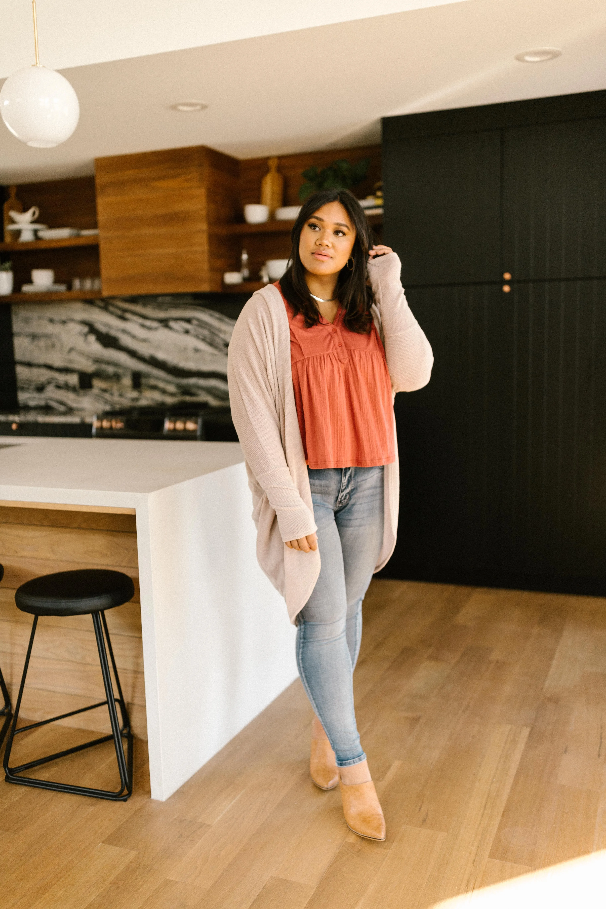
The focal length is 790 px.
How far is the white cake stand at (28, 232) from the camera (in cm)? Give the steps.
Opposite edges: (5, 228), (45, 228)
Actual size ≈ 24.2 cm
Apparent size = 45 - 5 = 40 px
Depth = focal length × actual size / apparent size = 790 × 24.2 / 40 = 477.9 cm
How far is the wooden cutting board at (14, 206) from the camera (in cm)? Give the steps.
Opposite edges: (11, 185), (11, 241)
Actual size ≈ 35.2 cm
Apparent size = 241 - 185 = 56 px
Depth = focal length × actual size / apparent size = 790 × 35.2 / 56 = 496.6 cm
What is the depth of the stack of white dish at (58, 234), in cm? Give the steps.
Opposite edges: (37, 235), (79, 232)
Actual size ≈ 24.8 cm
Apparent size = √((79 - 37)² + (235 - 232)²) = 42 px
Depth = focal length × actual size / apparent size = 790 × 24.8 / 42 = 466.5 cm
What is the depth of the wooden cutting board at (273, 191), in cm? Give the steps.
Opposite edges: (273, 156), (270, 219)
Actual size ≈ 33.5 cm
Apparent size = √((273 - 270)² + (219 - 156)²) = 63 px
Depth = focal length × actual size / apparent size = 790 × 33.5 / 63 = 420.1 cm
